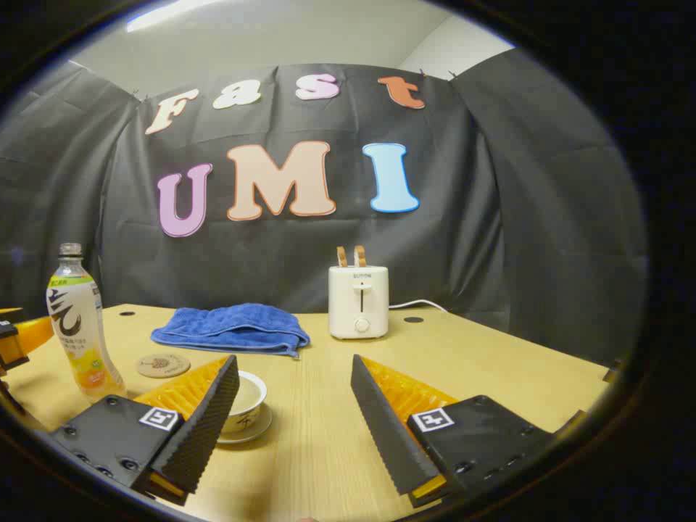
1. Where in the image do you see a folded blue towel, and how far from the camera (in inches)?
(233, 325), 16.5 inches
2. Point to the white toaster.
(357, 301)
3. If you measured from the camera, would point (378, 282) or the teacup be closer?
The teacup
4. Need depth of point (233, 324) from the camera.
Around 16.7 inches
